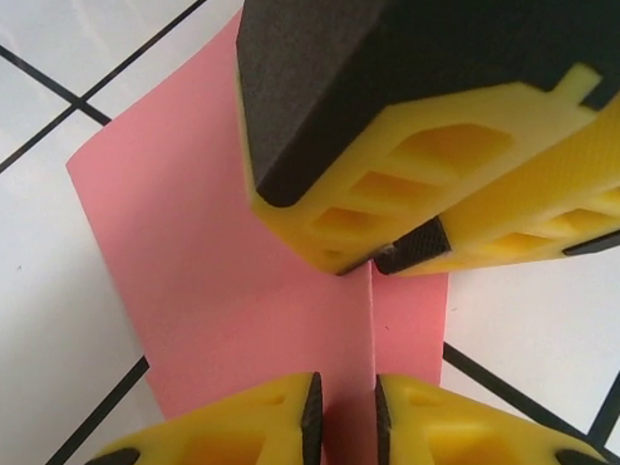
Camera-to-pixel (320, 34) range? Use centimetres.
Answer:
About 4.5 centimeters.
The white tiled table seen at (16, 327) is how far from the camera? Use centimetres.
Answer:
About 15.1 centimeters.
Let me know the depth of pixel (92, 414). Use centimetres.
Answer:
About 13.4 centimeters.
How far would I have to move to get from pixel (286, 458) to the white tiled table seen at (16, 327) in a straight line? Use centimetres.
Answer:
About 11.9 centimeters.
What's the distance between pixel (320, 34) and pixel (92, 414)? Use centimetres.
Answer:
About 12.4 centimeters.
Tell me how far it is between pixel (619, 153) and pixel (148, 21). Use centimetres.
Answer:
About 20.5 centimeters.
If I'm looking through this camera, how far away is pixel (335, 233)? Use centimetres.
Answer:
About 7.5 centimeters.
